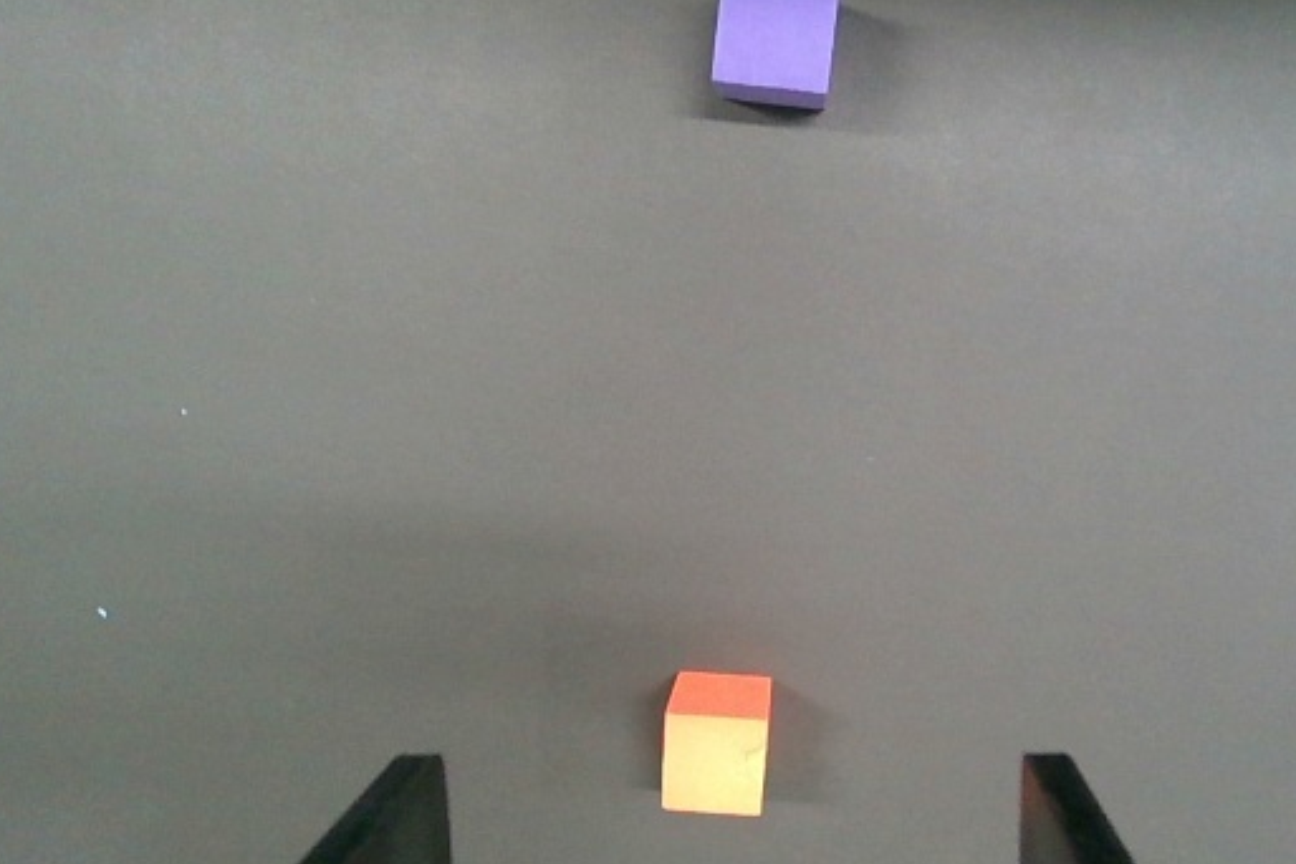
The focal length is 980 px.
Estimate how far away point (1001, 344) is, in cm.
58.6
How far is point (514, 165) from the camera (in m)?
0.575
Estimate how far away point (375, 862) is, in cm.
12.6
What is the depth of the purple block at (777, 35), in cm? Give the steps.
Actual span ≈ 5.9 cm
Endpoints: (718, 29), (831, 42)
Span in pixels = √((831 - 718)² + (42 - 29)²) = 114 px
Distance from the camera = focal length · actual span / span in pixels = 980 · 5.9 / 114 = 50.7 cm
